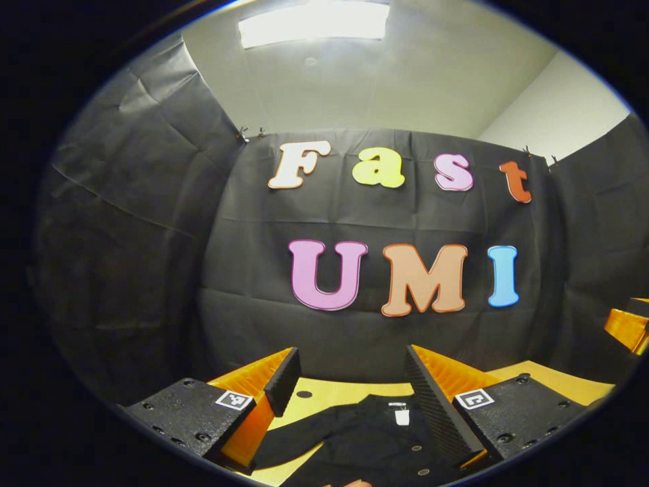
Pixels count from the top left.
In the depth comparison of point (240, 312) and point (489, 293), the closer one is point (489, 293).
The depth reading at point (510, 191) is 63.5 cm.
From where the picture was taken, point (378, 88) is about 146.9 cm away.
